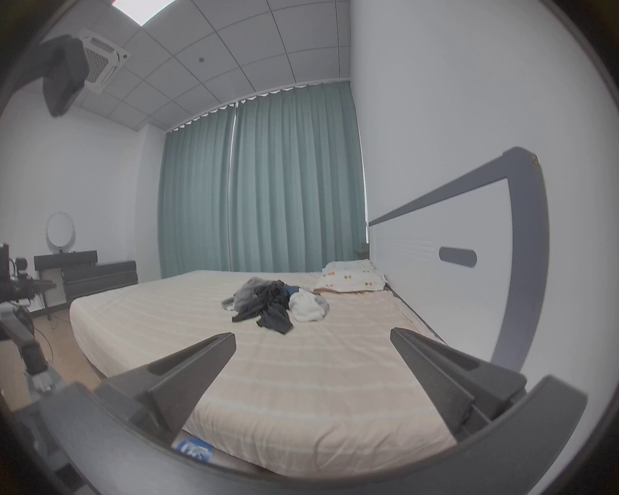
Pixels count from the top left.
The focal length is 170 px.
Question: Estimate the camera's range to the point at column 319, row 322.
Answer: I'd say 63.5 centimeters.

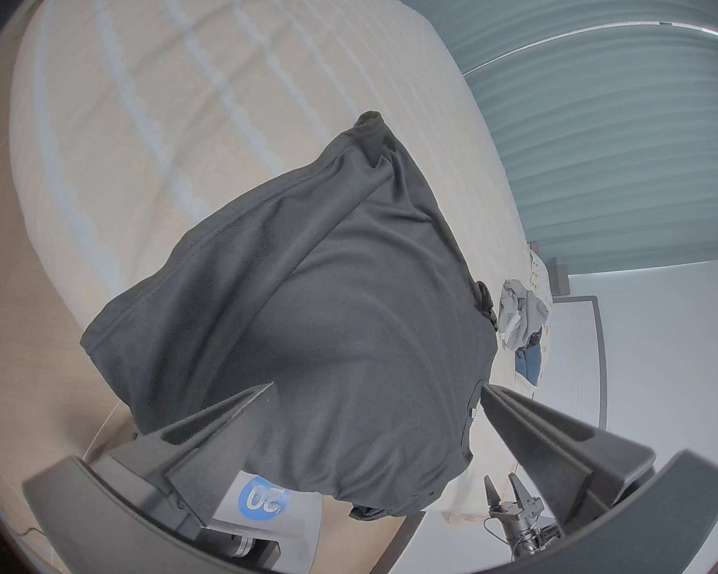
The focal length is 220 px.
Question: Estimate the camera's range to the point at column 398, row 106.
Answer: I'd say 30.4 centimeters.

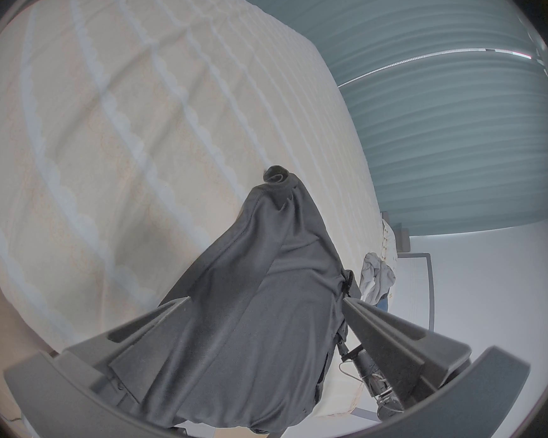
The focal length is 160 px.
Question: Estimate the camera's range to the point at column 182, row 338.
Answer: I'd say 11.7 centimeters.

